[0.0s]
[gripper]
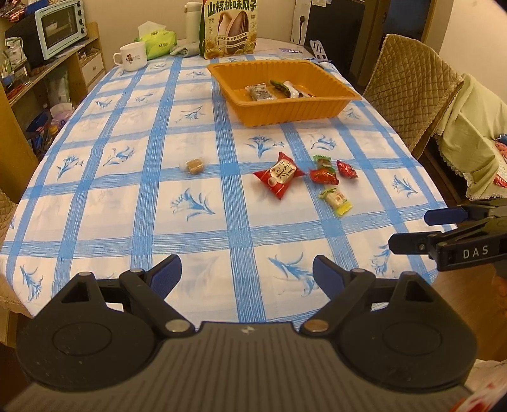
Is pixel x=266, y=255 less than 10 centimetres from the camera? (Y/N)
N
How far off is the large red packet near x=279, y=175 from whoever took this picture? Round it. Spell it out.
Thirty-one centimetres
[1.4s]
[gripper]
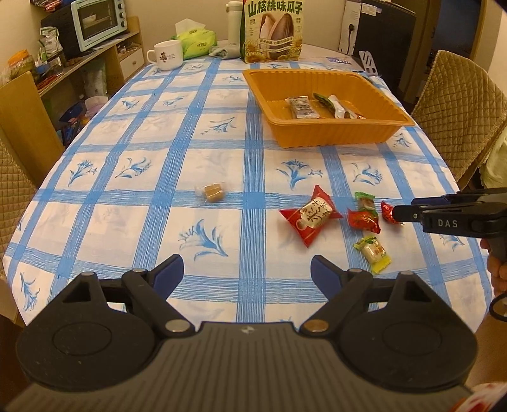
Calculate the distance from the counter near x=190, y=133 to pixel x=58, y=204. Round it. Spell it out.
Twenty-five centimetres
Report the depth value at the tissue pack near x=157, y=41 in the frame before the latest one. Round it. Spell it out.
Sixty-four centimetres
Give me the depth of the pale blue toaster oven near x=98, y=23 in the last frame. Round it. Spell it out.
Eighty centimetres
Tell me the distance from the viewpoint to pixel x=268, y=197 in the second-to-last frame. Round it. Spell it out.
Thirty-two centimetres
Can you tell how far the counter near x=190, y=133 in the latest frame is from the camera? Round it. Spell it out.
Thirty-eight centimetres
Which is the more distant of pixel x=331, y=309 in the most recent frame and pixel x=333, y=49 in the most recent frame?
Pixel x=333, y=49 in the most recent frame
